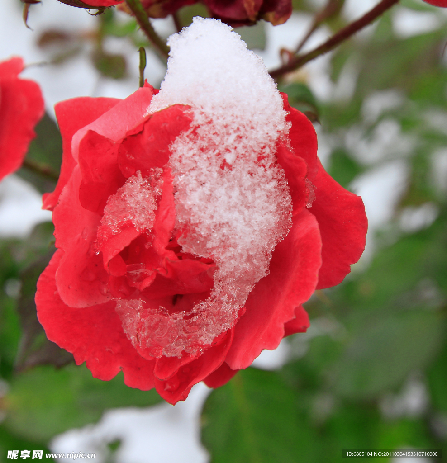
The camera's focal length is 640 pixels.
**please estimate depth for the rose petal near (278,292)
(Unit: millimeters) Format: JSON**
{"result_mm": 145}

